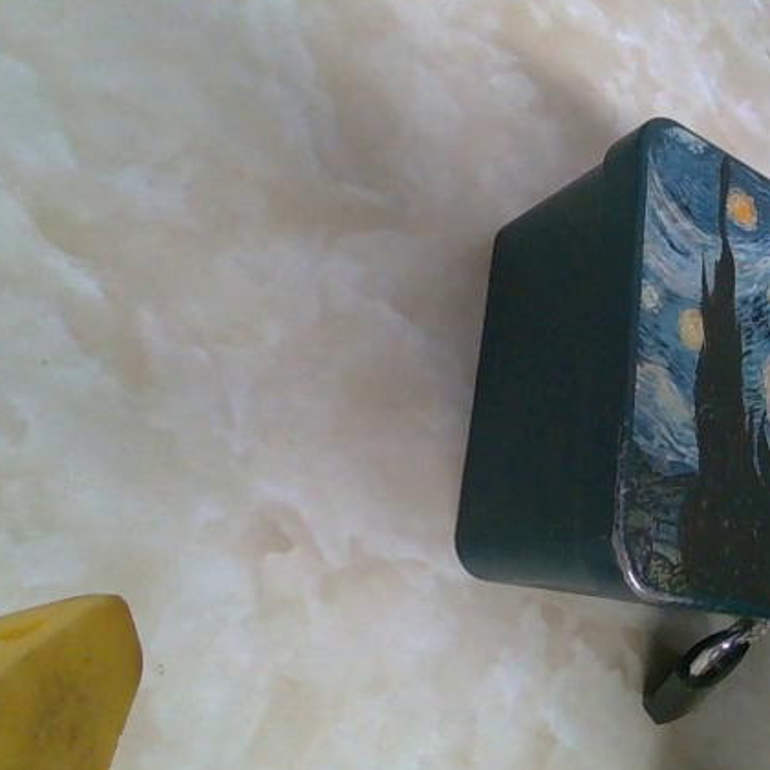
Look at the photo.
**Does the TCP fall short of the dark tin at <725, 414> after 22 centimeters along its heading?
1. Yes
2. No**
2

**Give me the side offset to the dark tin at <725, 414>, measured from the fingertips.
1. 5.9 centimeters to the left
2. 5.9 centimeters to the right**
2

